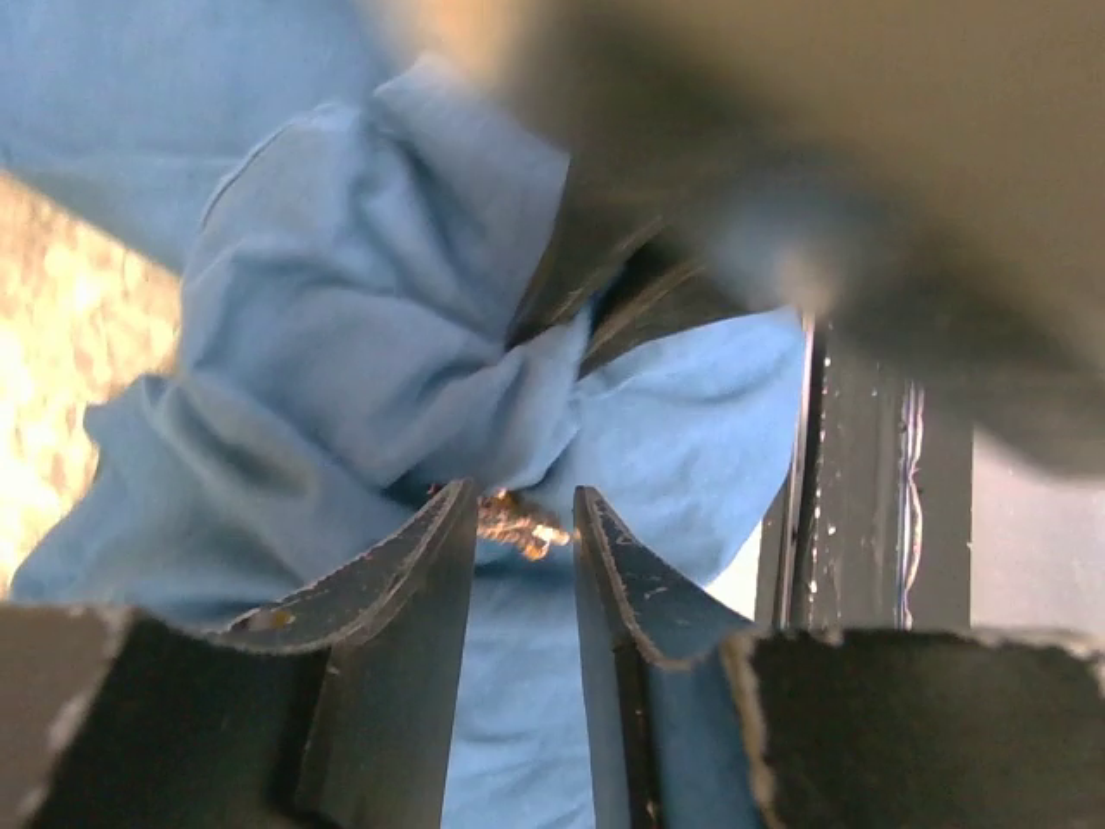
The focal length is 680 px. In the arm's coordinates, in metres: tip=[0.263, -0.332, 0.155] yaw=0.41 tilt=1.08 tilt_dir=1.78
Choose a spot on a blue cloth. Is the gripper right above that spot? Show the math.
Blue cloth: at (363, 254)
Spot straight below the gripper: (414, 512)
Offset right in the picture ≈ -0.035 m
Offset up in the picture ≈ 0.065 m
Picture right, in the arm's axes = (cos(yaw), sin(yaw)) = (cos(0.41), sin(0.41)) = (0.917, 0.399)
Picture up, in the arm's axes = (-sin(yaw), cos(yaw)) = (-0.399, 0.917)
Move = offset right × picture right + offset up × picture up = -0.035 × (0.917, 0.399) + 0.065 × (-0.399, 0.917) = (-0.058, 0.046) m
Goal = tip + move = (0.263, -0.332) + (-0.058, 0.046) = (0.205, -0.286) m
Distance to move = √((-0.058)² + 0.046²) = 0.074 m
Lined up (within 0.02 m)? 0.074 ≥ 0.02, so no
